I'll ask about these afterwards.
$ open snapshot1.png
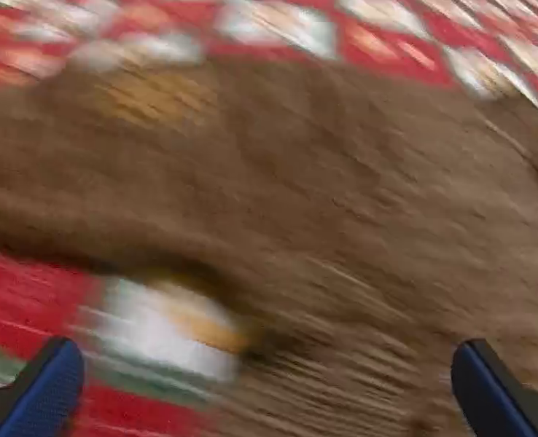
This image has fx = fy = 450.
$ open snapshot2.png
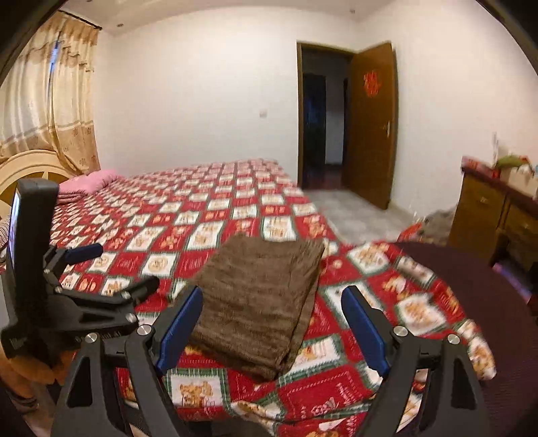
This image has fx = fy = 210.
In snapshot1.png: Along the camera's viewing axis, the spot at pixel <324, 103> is 22.1 centimeters out.
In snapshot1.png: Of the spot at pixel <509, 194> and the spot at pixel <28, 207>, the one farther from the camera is the spot at pixel <509, 194>.
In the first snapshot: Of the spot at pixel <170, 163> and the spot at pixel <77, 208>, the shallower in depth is the spot at pixel <77, 208>.
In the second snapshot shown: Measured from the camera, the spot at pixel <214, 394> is 20.1 centimeters away.
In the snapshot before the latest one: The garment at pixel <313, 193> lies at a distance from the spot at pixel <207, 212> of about 4.2 centimeters.
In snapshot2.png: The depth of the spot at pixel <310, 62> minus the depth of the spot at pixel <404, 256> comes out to 204.5 centimeters.
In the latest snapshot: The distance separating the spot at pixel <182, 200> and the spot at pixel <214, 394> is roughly 76.2 centimeters.
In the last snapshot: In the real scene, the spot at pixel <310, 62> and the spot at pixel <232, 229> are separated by 336.3 centimeters, point to point.
